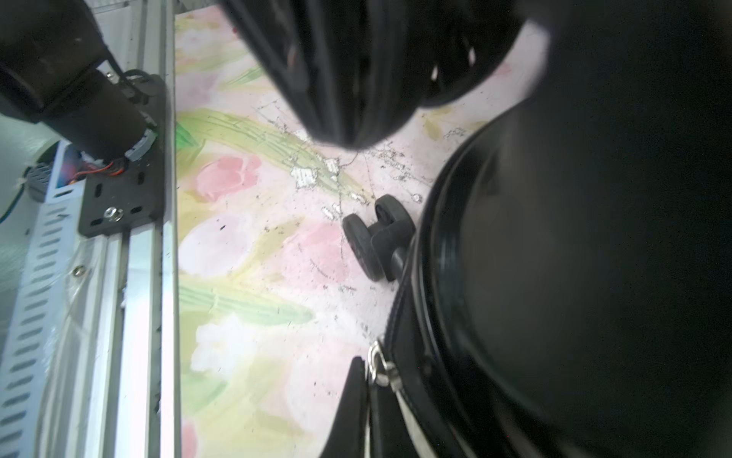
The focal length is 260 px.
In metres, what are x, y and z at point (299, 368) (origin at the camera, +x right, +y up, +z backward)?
(-0.046, -0.098, -0.190)

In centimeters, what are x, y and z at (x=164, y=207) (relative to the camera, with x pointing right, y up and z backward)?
(-19.6, 1.7, -25.3)

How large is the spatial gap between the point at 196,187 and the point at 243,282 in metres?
0.113

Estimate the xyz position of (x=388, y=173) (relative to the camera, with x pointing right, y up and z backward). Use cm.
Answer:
(2.6, 4.9, -25.4)

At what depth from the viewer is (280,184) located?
0.257 m

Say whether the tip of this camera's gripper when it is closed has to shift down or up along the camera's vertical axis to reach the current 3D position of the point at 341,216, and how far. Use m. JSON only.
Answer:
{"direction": "up", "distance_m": 0.059}

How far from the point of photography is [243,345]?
7.81 inches

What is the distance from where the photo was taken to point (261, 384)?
0.188 m

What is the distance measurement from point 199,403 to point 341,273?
0.438ft

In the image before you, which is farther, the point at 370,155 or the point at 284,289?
the point at 370,155

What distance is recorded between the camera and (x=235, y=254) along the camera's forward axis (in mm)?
229

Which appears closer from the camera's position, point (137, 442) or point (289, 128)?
point (137, 442)

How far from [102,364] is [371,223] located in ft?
0.768

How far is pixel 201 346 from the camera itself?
0.200 m

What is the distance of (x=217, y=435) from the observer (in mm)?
177

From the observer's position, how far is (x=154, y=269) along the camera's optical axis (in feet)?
0.746

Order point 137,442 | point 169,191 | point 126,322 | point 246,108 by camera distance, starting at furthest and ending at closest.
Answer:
point 246,108 → point 169,191 → point 126,322 → point 137,442

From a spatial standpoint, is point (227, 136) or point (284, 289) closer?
point (284, 289)

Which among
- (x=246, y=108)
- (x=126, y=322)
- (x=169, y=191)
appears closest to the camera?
(x=126, y=322)

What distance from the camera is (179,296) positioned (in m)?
0.217

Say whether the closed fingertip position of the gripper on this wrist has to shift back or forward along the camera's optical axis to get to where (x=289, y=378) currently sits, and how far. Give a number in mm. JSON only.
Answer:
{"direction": "forward", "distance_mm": 93}

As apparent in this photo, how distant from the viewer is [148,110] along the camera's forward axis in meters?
0.298

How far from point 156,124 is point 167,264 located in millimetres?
164

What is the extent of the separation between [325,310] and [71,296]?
0.711 ft

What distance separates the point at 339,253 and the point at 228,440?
14.4cm

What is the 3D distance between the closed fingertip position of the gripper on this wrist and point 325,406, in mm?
111

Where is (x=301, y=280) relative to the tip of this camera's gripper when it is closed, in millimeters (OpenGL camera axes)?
(-52, 8, -121)
